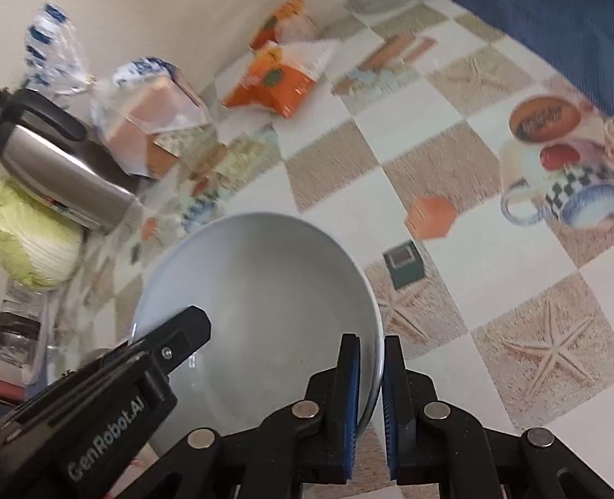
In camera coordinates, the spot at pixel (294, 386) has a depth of 147 millimeters.
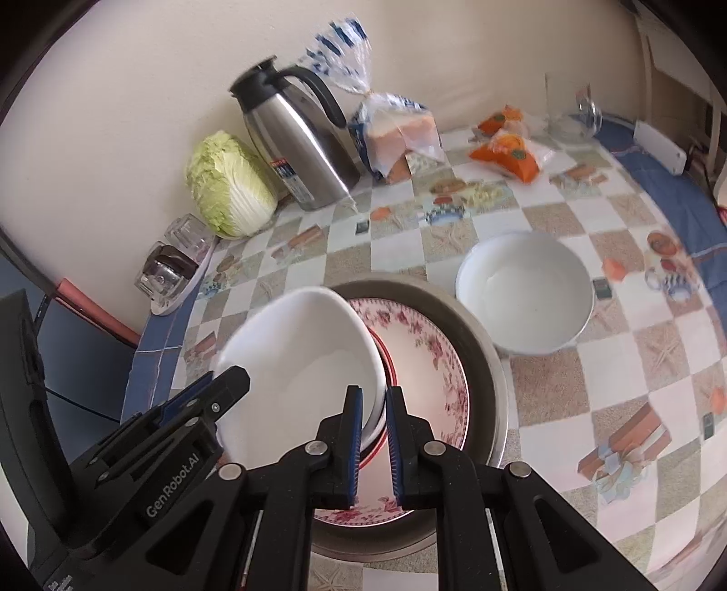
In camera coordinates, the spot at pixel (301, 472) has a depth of 65 millimeters.
